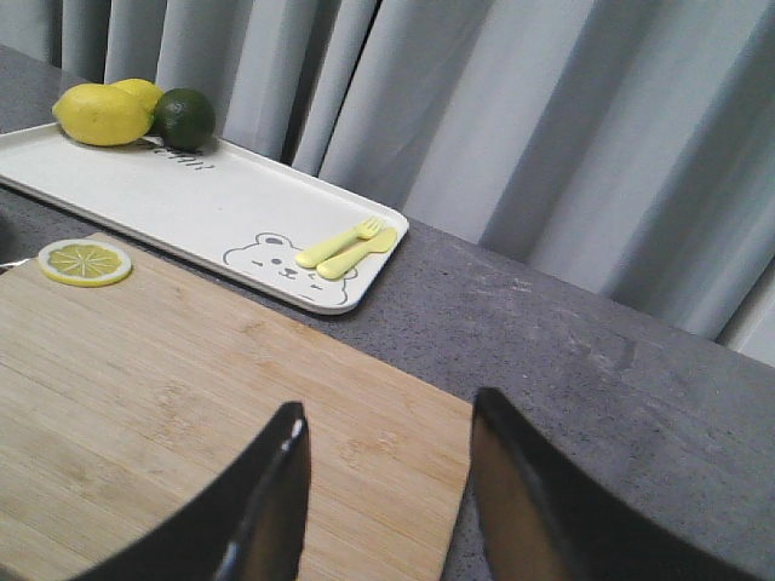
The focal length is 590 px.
**Question:** how far away is the wooden board @ (138, 381) from the camera in this shot
Measure in cm. Format: JSON
**Answer:** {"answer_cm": 34.4}

**Question:** Left/right offset of the wooden board @ (138, 381) with respect to the end effector in cm? Format: JSON Count right as positive.
**Answer:** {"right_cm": -14.5}

